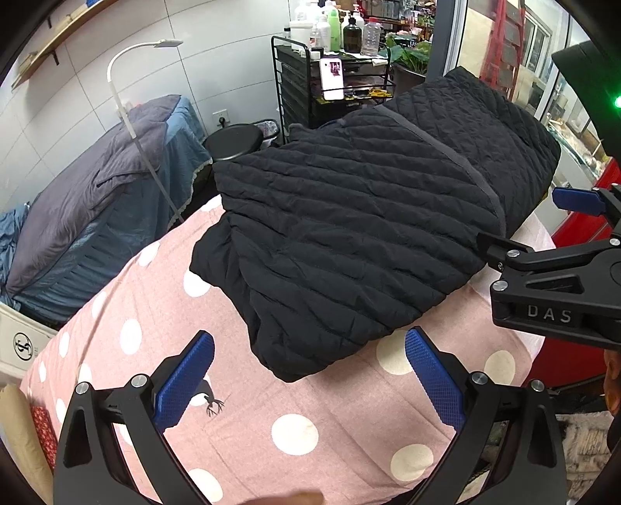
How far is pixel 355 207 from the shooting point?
0.198 m

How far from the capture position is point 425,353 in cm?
8.2

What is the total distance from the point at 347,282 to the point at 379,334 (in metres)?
0.046

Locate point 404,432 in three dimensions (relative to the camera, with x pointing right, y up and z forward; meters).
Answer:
(0.124, -0.222, 0.234)

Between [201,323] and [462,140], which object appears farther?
[201,323]

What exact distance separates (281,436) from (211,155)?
41.05 inches

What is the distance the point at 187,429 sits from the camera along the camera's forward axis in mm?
256

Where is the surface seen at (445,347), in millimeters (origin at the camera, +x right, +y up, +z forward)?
(189, -119, 277)

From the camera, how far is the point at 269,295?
15.9 cm

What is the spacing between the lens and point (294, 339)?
150mm

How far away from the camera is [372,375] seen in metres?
0.280

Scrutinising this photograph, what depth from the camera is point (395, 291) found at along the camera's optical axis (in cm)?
16.4

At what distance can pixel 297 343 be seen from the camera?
150mm

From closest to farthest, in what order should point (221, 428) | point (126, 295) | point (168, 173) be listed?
point (221, 428)
point (126, 295)
point (168, 173)

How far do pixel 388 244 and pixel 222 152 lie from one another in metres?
0.983

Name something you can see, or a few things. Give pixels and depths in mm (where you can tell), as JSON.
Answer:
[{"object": "black stool", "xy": [233, 142], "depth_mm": 948}, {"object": "white lamp", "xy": [114, 92]}, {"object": "black quilted jacket", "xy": [349, 218], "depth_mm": 193}]

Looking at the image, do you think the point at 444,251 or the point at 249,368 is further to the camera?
the point at 249,368

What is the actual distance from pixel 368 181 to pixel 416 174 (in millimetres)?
48
